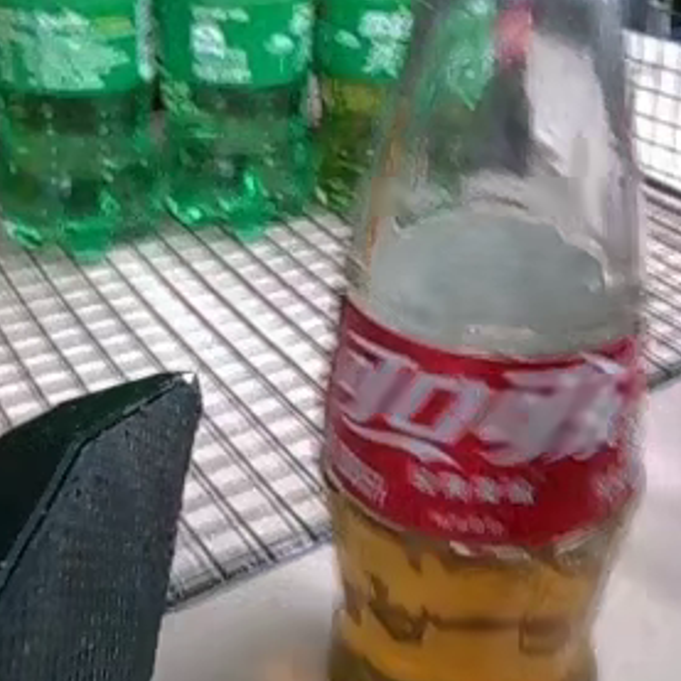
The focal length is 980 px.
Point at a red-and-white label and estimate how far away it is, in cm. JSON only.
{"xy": [458, 446], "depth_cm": 14.7}
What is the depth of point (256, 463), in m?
0.28
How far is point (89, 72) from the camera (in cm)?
34.3
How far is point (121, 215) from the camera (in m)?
0.39
